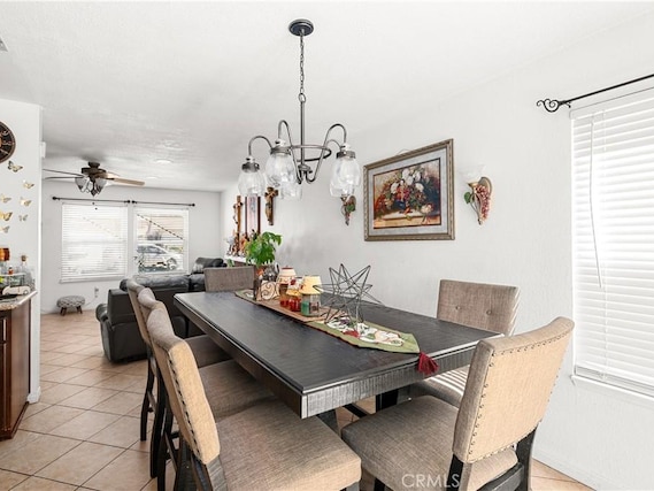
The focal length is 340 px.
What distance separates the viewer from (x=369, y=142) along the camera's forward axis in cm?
332

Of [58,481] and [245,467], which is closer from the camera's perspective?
[245,467]

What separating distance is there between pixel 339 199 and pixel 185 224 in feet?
15.1

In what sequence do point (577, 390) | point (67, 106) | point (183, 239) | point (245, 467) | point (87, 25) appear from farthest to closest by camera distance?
1. point (183, 239)
2. point (67, 106)
3. point (577, 390)
4. point (87, 25)
5. point (245, 467)

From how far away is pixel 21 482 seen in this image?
5.63 feet

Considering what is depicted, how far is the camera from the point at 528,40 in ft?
6.08

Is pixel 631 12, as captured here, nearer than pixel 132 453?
Yes

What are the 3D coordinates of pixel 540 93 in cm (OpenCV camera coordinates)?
(125, -89, 205)

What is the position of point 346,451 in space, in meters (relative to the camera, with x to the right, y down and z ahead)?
(0.06, 0.69, 1.14)

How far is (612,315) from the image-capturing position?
1.81m

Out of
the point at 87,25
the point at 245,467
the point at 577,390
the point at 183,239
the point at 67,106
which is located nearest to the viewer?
the point at 245,467

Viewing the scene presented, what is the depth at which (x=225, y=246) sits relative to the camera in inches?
280

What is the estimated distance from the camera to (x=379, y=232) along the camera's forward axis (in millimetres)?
3124

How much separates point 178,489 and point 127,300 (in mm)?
2539

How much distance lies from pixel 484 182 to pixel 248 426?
2.00m

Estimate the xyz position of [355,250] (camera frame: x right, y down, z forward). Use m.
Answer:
(0.28, 0.05, 3.45)

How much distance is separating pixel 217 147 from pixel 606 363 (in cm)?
379

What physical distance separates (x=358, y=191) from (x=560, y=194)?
1.77 meters

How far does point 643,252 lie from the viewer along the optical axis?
1697 millimetres

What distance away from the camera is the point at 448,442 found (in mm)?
1191

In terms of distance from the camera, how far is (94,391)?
279 centimetres

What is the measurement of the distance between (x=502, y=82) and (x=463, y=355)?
1.81 metres

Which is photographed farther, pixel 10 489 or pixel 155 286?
pixel 155 286
